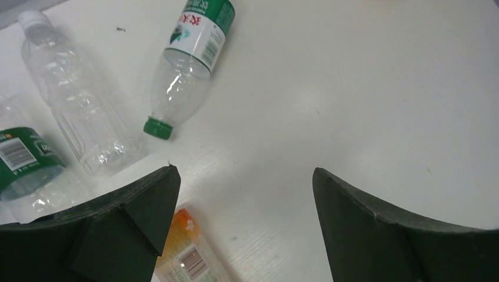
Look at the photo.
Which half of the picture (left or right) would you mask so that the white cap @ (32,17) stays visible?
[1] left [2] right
2
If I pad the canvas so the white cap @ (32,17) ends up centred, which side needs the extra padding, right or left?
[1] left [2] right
1
